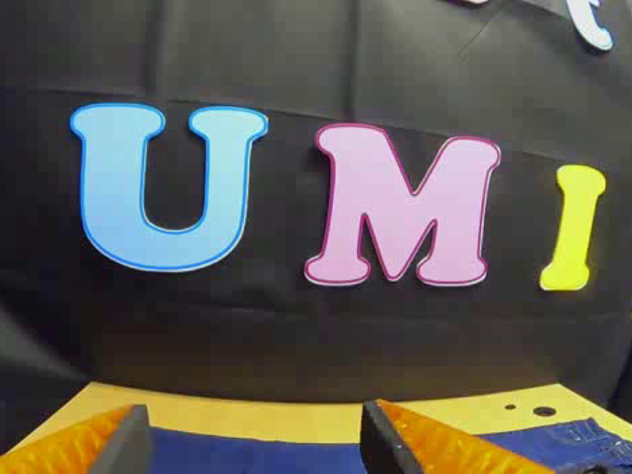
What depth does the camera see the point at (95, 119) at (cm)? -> 64.2 cm or so.
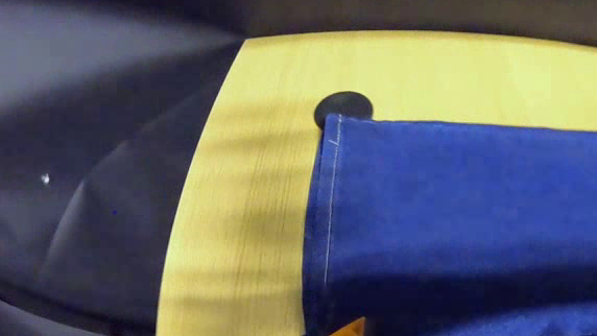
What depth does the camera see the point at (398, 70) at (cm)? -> 32.2 cm or so.
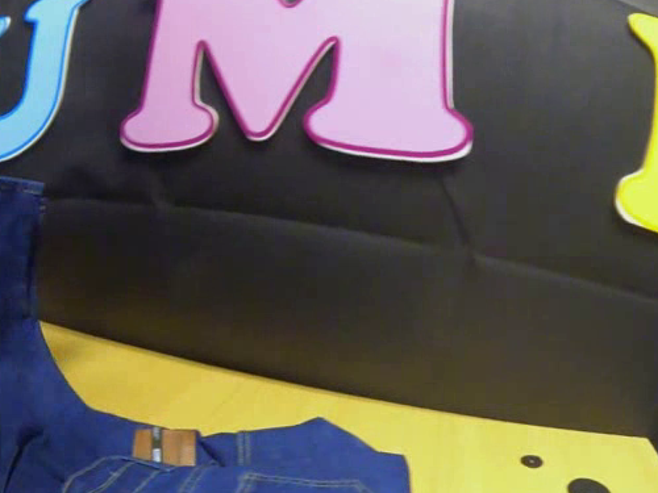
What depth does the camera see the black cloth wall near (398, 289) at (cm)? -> 43.5 cm or so.
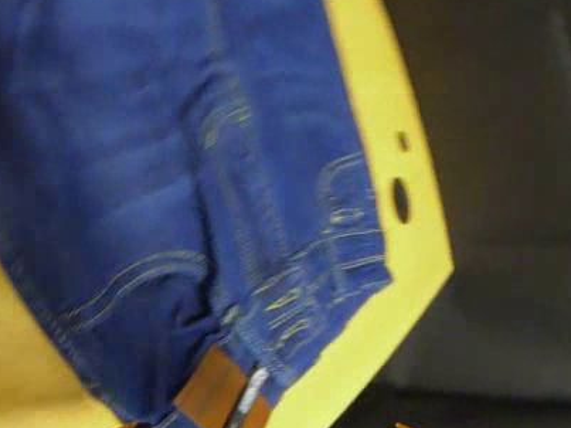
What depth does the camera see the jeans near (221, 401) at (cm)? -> 23.8 cm or so.
